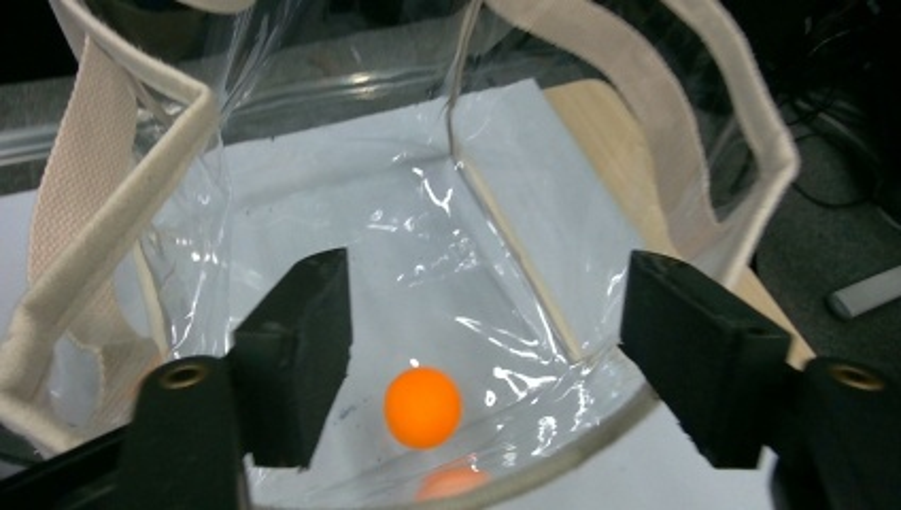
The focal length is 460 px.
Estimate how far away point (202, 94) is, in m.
0.13
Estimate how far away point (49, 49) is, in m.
1.05
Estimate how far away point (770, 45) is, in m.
1.22
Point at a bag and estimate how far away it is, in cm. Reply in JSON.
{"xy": [491, 141], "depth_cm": 39.7}
